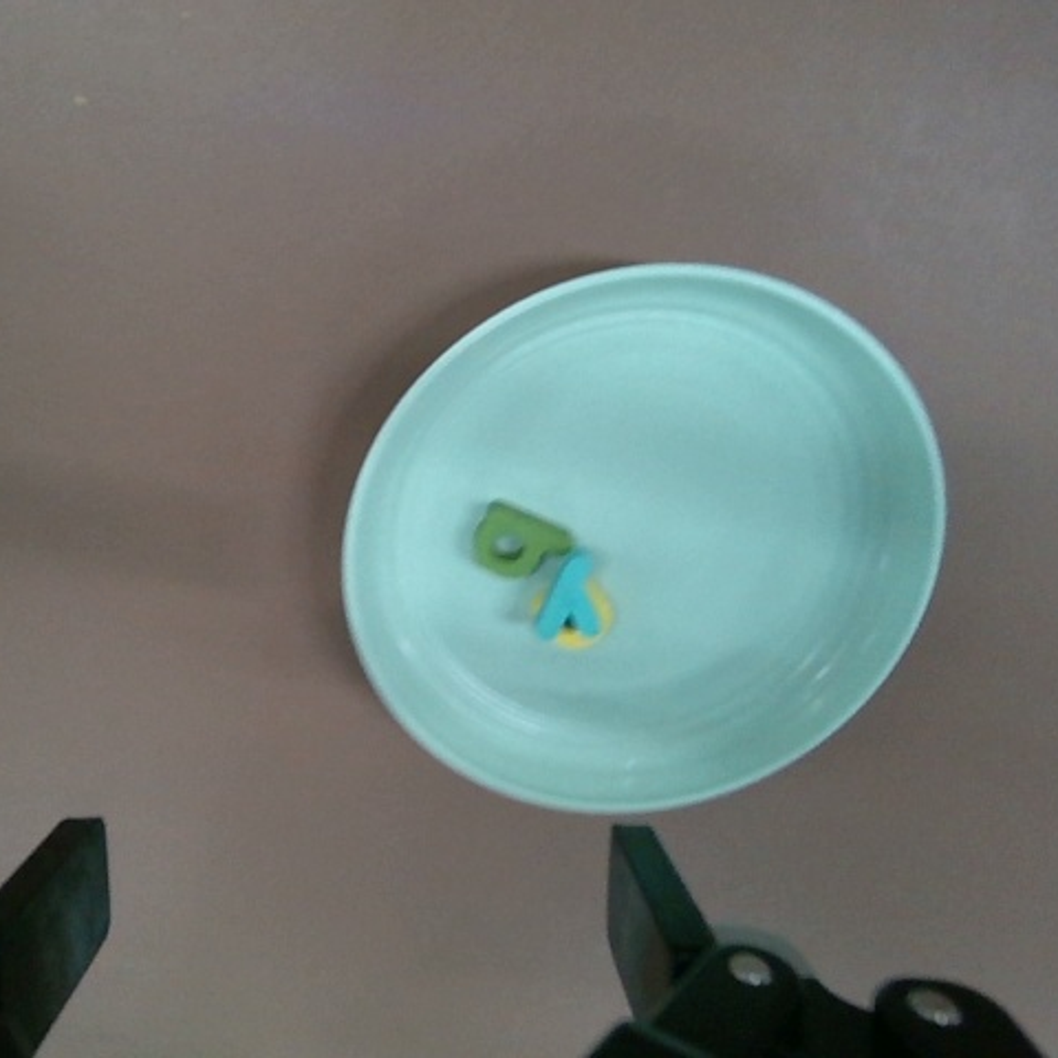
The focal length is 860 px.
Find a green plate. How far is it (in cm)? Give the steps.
Location: (770, 441)
Edges: (344, 540), (942, 540)
Apparent span = 942 - 344 = 598 px
Real span ~ 19.8 cm
Distance = focal length * real span / apparent span = 860 * 19.8 / 598 = 28.5 cm
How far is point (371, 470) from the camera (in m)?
0.272
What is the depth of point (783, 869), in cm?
36.9
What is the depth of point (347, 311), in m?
0.276
